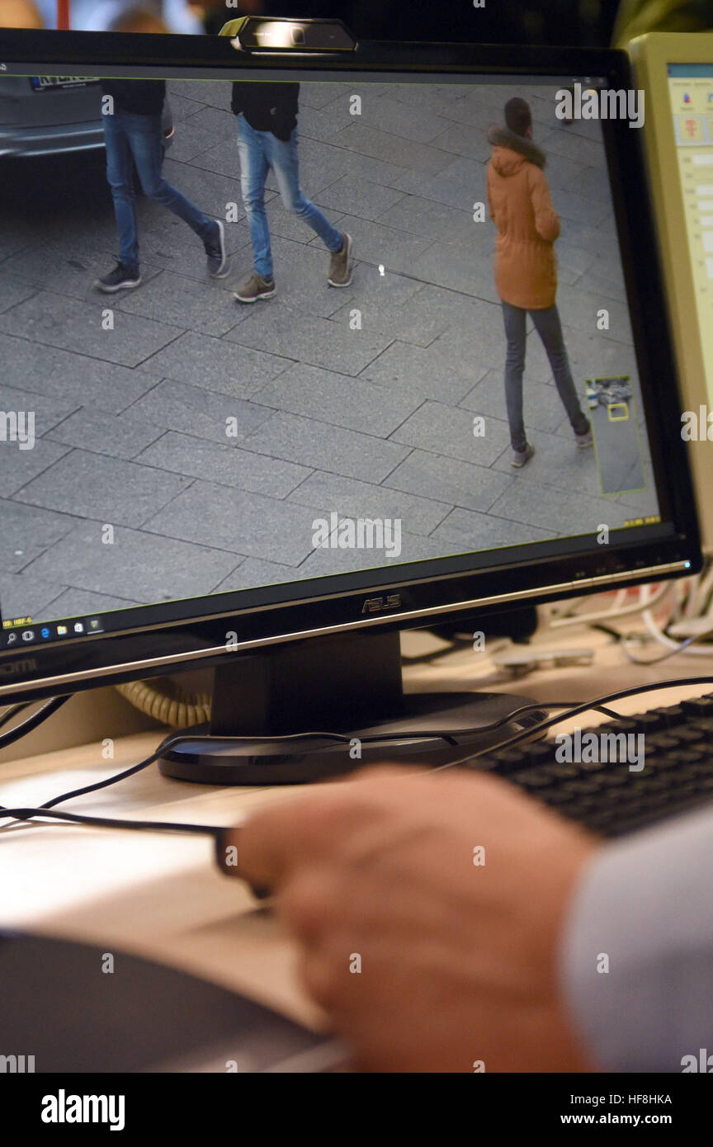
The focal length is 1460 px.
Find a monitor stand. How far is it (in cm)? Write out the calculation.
Pixel: (328, 705)
Edges: (167, 740), (541, 709)
Size in the image = √((541 - 167)² + (740 - 709)²) = 375 px
Actual size ≈ 23.0 cm
Depth = focal length · actual size / size in the image = 1460 · 23.0 / 375 = 89.5 cm
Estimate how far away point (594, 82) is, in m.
0.984
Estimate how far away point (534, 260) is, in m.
0.951
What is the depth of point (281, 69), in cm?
86.4
